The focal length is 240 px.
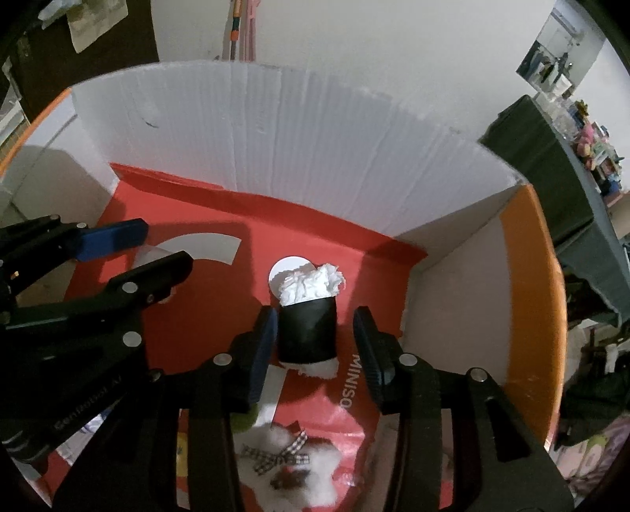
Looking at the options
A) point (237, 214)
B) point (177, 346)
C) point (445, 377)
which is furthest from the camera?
point (237, 214)

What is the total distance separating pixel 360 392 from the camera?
0.548 ft

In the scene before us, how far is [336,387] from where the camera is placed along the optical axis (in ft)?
0.54

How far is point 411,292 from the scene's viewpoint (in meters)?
0.21

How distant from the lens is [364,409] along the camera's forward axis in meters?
0.16

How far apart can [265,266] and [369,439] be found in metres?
0.17

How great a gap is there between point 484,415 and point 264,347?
0.258 ft

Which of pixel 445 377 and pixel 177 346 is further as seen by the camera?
pixel 177 346

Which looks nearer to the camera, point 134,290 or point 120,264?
point 134,290

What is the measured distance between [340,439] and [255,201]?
196 millimetres

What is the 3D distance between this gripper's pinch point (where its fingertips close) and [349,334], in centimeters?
6.3

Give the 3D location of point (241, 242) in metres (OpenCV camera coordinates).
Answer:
(-0.059, -0.014, 0.192)

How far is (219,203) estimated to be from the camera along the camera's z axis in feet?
0.62

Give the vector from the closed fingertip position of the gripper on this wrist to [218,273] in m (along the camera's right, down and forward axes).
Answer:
(-0.075, -0.026, 0.050)

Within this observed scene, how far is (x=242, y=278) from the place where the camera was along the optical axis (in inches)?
7.15

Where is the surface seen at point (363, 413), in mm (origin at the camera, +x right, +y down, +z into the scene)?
(39, 120, 161)

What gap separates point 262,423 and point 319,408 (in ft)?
0.14

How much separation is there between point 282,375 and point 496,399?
14.2cm

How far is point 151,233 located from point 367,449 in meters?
0.25

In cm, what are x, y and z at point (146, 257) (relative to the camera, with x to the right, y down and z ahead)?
(-13.8, -0.1, 16.7)

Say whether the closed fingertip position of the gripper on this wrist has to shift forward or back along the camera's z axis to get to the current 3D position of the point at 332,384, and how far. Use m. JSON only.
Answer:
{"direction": "forward", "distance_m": 0.036}

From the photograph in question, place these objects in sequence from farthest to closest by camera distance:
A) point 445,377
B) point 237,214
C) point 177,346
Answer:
point 237,214 → point 177,346 → point 445,377

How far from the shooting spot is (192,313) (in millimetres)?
164

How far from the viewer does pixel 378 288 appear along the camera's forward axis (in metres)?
0.20

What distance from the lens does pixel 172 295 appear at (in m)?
0.16

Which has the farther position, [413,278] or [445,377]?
[413,278]

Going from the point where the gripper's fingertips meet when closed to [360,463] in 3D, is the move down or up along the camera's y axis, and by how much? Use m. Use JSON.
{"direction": "down", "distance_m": 0.128}
